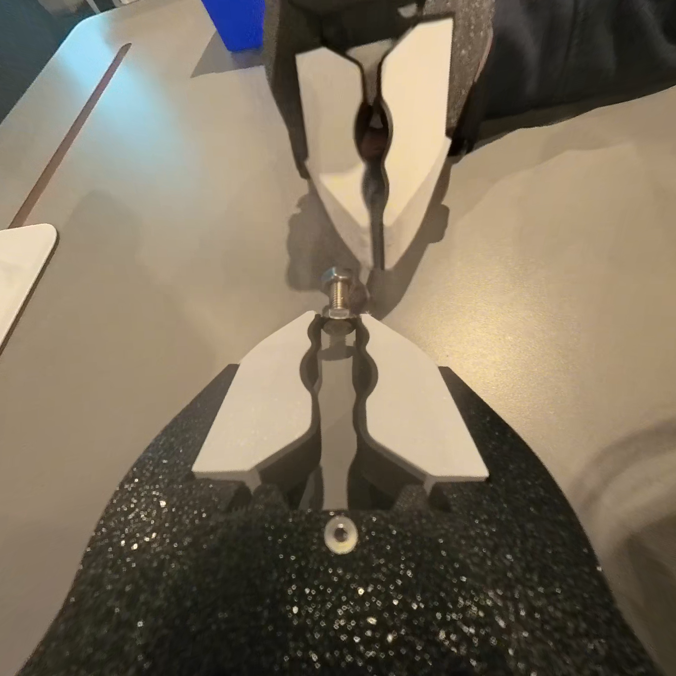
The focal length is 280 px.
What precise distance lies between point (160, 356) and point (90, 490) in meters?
0.08

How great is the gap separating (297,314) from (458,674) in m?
0.16

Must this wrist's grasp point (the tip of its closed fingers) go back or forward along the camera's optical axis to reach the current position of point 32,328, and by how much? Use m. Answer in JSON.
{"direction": "forward", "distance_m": 0.079}

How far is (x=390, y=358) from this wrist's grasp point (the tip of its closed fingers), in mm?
52

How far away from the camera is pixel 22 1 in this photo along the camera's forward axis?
0.75 m

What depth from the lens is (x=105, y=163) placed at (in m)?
0.30

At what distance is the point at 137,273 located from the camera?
0.22 meters

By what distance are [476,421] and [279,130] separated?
0.939 ft

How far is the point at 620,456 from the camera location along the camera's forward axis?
0.377 ft

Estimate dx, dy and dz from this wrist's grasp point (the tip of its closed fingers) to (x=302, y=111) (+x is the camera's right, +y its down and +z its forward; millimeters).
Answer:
(-16, -88, -22)

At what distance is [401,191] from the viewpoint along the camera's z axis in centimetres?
12.0

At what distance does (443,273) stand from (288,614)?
0.16 metres

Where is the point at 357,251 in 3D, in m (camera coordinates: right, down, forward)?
(0.009, -0.041, 0.133)

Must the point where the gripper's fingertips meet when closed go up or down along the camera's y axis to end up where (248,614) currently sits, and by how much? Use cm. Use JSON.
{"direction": "down", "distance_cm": 4.9}

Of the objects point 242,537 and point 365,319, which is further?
point 365,319

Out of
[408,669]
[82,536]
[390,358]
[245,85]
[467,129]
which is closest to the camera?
[408,669]

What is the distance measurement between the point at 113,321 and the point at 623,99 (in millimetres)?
374

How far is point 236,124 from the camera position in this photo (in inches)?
10.65

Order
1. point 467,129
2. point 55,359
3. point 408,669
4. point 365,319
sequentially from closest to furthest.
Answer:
point 408,669, point 365,319, point 467,129, point 55,359

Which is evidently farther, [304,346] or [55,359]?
[55,359]

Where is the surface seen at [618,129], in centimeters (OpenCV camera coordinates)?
(17.2, -12.8, 17.4)

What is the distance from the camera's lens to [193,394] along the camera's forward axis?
16.9 centimetres

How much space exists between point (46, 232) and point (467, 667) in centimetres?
39.2

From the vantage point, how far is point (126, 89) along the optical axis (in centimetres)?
35.3

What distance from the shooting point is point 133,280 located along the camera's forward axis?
0.717 feet

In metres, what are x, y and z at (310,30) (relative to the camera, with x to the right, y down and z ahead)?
(-0.011, -0.127, 0.118)

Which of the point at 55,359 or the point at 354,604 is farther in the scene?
the point at 55,359
